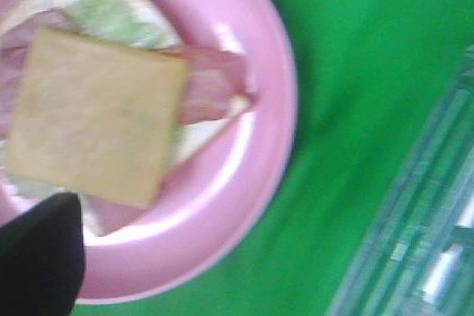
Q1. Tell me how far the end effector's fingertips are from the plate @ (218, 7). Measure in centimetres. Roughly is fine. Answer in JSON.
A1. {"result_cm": 22}

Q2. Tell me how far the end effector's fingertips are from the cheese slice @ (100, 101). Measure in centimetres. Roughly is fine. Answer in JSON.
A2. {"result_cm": 21}

